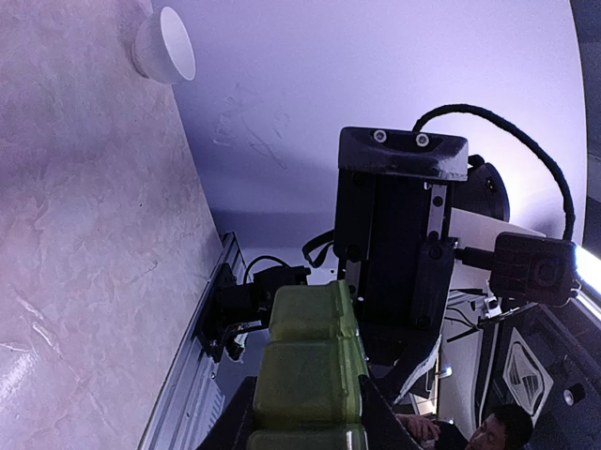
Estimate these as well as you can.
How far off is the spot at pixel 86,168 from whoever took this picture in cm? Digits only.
26.7
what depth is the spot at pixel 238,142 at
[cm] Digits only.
63.2
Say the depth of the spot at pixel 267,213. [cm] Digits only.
69.1
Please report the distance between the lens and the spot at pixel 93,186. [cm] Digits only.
27.3
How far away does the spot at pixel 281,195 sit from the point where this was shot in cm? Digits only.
67.6
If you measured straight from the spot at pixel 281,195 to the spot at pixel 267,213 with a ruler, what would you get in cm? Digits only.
4.9
